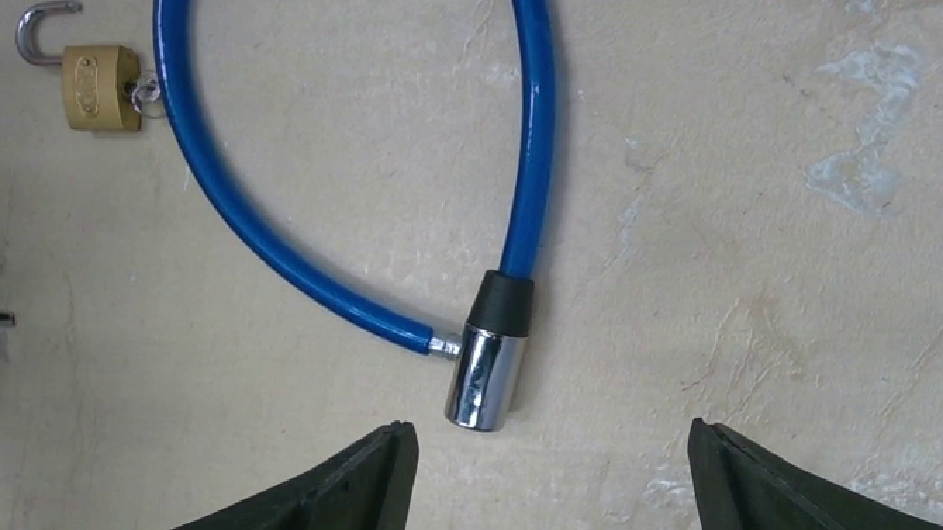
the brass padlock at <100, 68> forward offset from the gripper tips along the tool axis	18.3 centimetres
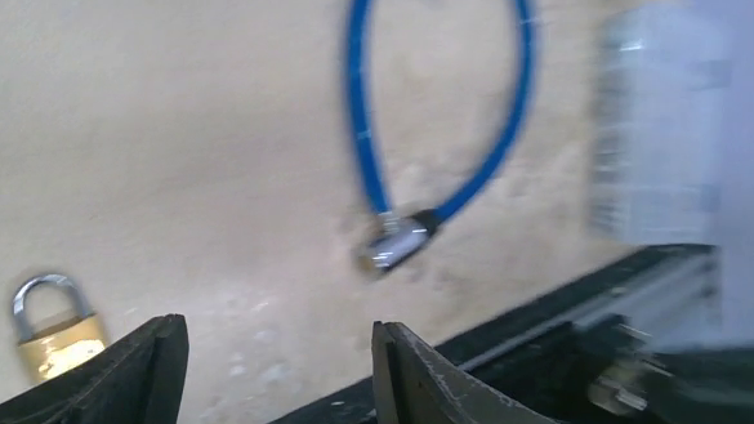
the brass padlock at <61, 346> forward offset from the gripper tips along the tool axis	5.3 centimetres
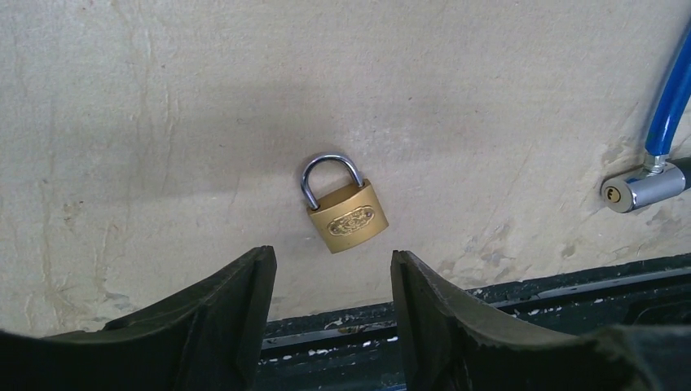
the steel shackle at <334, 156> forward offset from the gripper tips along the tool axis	5.3 centimetres
